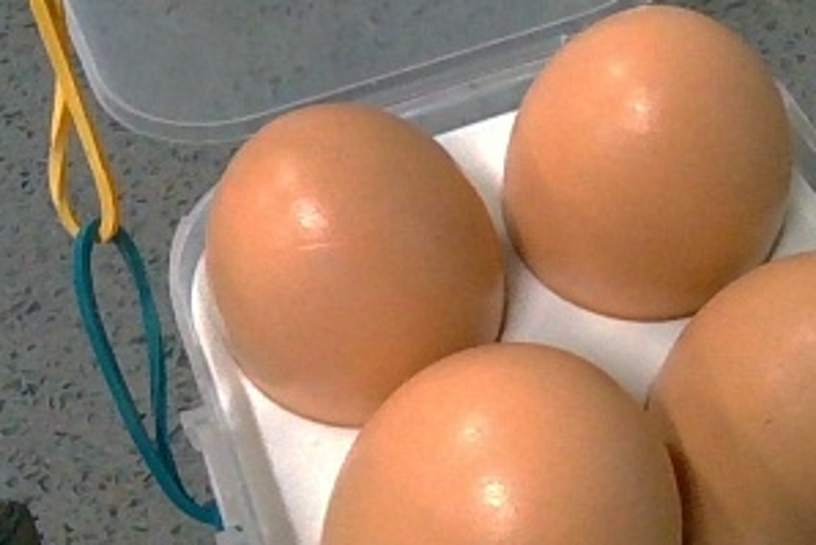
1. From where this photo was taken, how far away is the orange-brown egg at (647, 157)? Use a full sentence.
The distance between the lens and the orange-brown egg at (647, 157) is 14.3 centimeters.
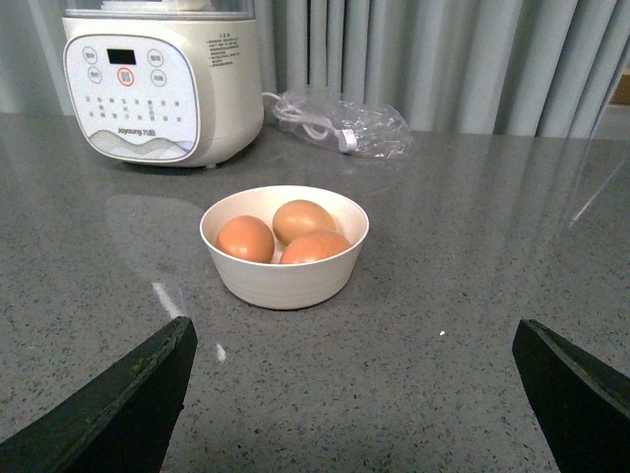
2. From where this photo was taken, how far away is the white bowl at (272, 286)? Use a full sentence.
The distance between the lens and the white bowl at (272, 286) is 24.7 centimeters.
